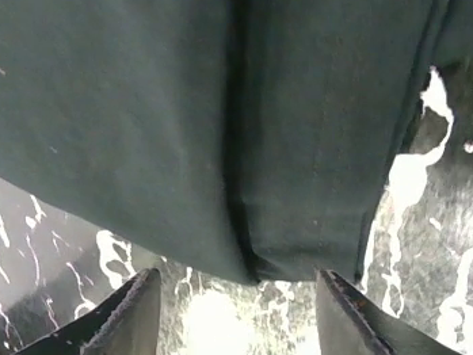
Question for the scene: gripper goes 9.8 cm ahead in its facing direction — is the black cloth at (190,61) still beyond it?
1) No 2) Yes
1)
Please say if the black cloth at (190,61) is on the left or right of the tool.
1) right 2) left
2)
